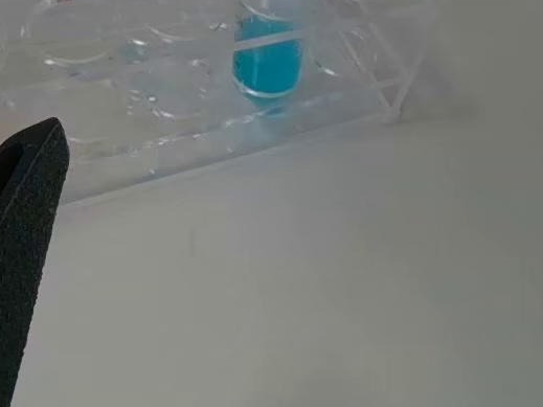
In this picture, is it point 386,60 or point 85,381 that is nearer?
point 85,381

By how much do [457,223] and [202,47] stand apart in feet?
0.483

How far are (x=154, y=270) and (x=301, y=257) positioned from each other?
0.197ft

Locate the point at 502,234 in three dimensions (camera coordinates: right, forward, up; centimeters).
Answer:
(10.4, 30.3, -1.4)

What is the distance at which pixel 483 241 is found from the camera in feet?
0.983

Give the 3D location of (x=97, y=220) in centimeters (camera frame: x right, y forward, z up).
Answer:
(-6.9, 27.3, -0.6)

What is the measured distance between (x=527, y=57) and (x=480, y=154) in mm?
80

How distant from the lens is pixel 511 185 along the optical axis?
0.318m

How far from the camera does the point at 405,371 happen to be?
0.866ft

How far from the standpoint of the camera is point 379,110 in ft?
1.073

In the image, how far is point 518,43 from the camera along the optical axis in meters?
0.368

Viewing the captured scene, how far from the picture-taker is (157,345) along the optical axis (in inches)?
9.96

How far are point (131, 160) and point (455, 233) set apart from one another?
145 millimetres

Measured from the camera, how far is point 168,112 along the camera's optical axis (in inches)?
12.00

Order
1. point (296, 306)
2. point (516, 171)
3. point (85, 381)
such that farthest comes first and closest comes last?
point (516, 171) > point (296, 306) > point (85, 381)

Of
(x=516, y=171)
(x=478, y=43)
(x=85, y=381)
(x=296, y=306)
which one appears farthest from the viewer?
(x=478, y=43)

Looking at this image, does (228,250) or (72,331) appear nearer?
(72,331)

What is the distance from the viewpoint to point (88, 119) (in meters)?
0.295

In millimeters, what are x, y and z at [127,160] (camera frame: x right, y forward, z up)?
(-61, 289, 19)

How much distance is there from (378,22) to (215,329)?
19.2 cm

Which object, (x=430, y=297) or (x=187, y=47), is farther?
(x=187, y=47)

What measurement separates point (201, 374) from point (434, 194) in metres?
0.133

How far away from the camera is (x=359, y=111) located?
32.5 centimetres
